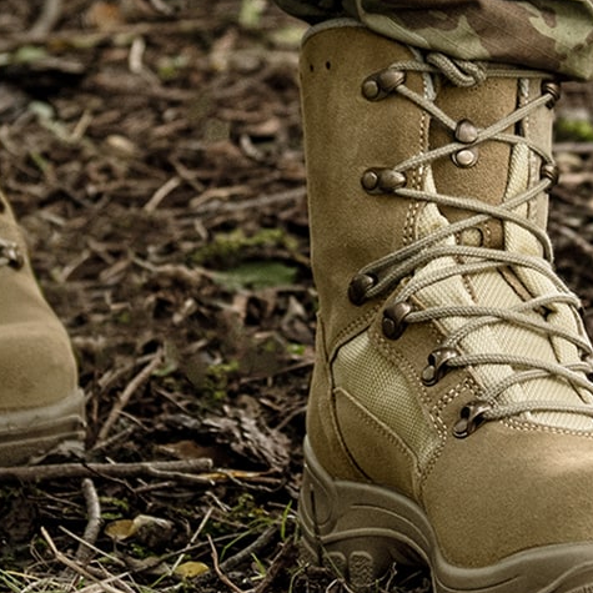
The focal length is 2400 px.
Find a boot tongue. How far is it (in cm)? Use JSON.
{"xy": [508, 242], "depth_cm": 101.8}
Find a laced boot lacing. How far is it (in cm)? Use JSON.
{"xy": [480, 264], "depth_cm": 100.4}
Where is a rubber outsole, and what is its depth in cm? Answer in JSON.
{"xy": [538, 577], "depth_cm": 91.5}
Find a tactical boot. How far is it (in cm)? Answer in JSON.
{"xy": [480, 375], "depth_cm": 98.3}
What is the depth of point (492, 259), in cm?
100.6
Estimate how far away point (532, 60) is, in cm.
100.4
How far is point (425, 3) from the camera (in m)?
0.982
